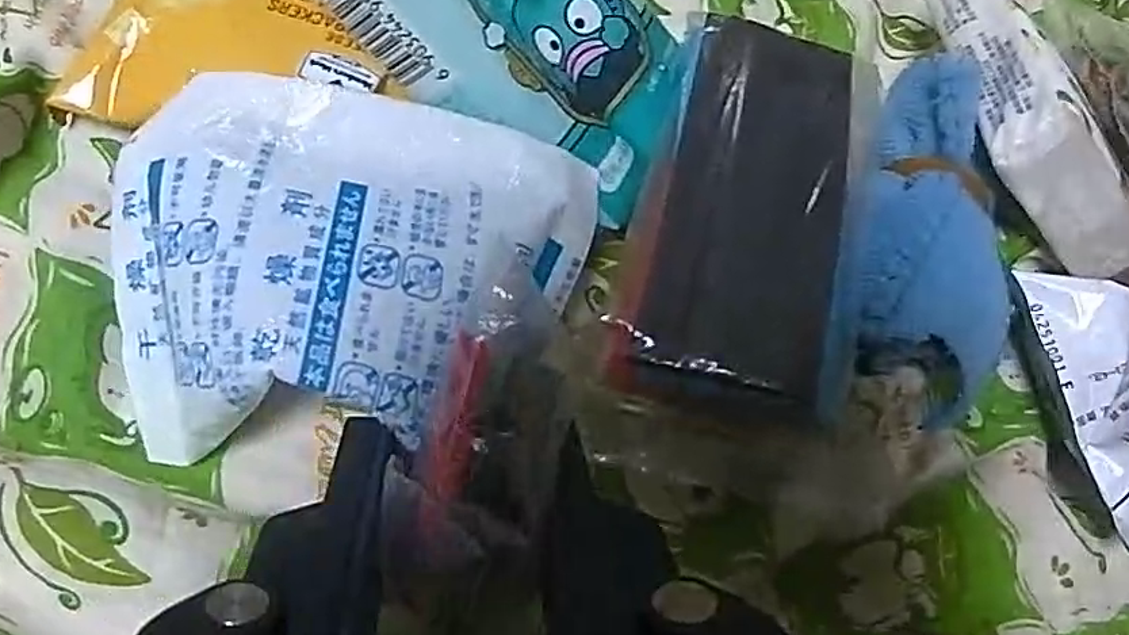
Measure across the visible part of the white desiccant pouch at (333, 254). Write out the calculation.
Real size ~ 7.7 cm
Edges: (111, 276), (594, 230)
Size in pixels = sqrt((594 - 111)**2 + (276 - 230)**2) = 485 px
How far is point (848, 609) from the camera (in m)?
0.12
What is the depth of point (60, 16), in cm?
17.0
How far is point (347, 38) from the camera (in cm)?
14.8
